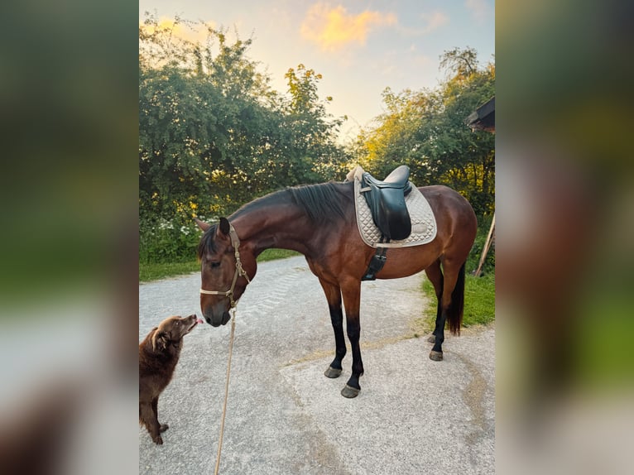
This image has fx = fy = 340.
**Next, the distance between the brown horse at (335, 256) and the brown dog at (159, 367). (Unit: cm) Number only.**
124

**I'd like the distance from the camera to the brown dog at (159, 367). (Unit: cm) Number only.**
195

